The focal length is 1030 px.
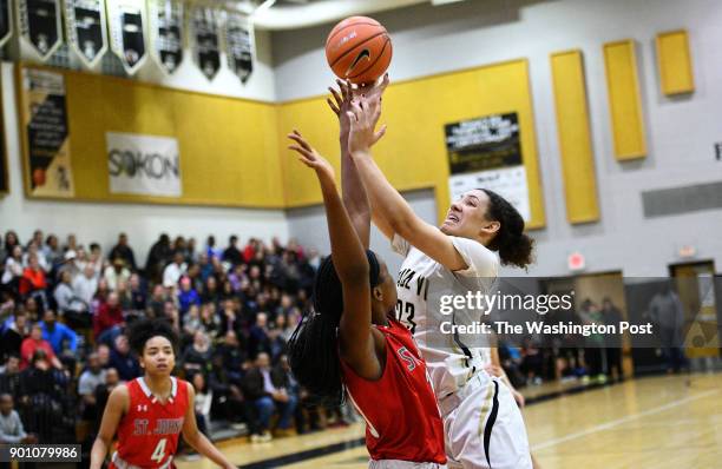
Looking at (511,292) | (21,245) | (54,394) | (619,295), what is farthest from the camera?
(21,245)

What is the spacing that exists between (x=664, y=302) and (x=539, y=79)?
15853 millimetres

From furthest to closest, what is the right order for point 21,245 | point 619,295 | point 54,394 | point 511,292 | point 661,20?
point 661,20 > point 21,245 > point 619,295 > point 54,394 > point 511,292

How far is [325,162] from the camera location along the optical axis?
3.03 meters

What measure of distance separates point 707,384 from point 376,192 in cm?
1418

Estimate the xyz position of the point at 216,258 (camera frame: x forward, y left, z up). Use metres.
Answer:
(18.80, 2.64, -0.44)

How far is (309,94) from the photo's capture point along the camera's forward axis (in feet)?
79.6

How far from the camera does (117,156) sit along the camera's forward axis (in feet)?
67.5

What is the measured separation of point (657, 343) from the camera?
709 centimetres

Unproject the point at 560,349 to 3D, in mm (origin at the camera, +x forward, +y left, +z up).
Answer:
(20438, -3968, -2282)

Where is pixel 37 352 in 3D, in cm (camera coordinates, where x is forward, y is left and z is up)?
(1201, 378, -138)

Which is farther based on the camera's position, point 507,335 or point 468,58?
point 468,58

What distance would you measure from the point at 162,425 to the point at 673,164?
17708 mm

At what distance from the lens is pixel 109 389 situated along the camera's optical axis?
11797mm

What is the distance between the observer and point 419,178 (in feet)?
77.1

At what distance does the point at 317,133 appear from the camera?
23438mm

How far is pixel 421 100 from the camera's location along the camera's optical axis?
77.0ft

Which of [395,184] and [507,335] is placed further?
[395,184]

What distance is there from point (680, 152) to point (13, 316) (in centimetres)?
1398

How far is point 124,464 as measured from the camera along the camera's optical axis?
564 centimetres

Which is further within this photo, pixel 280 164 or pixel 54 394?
pixel 280 164

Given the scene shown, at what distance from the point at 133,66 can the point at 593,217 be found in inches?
395

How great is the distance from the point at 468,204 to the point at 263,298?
13.9 meters
